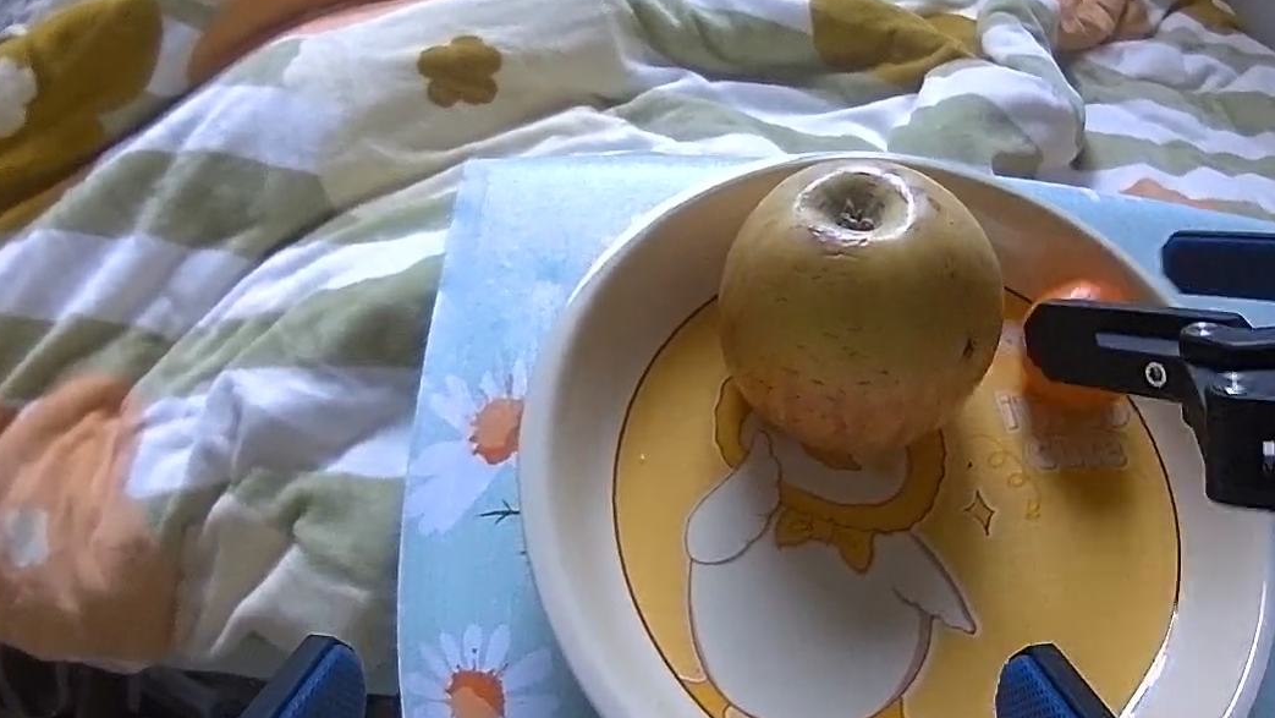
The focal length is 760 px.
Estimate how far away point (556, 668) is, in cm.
17.0
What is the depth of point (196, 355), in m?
0.427
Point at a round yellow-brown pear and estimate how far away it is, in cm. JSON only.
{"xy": [862, 305], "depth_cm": 15.2}
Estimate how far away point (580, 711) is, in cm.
16.5
